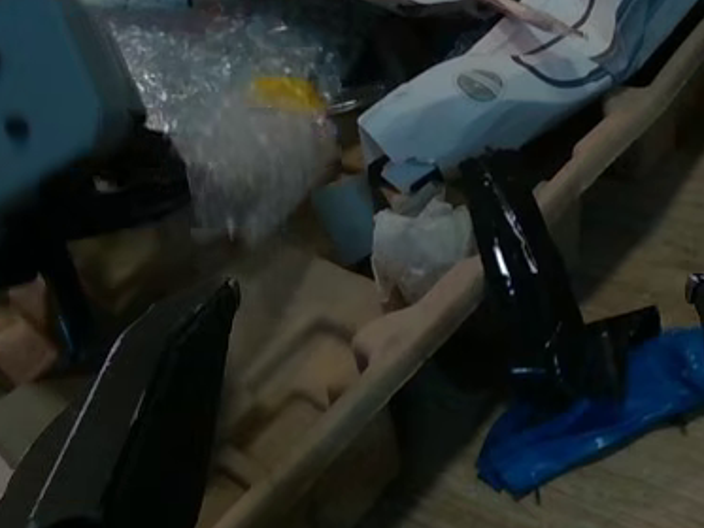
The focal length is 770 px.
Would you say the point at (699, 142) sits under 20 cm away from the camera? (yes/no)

no

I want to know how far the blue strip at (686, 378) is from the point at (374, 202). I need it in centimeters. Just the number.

11.6

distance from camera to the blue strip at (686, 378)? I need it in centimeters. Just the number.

22.0

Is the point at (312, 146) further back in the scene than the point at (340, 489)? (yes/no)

yes

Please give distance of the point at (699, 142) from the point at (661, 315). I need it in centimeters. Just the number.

9.3

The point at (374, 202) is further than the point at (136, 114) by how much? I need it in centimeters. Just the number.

7.3

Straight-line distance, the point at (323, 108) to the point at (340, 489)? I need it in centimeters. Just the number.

15.7

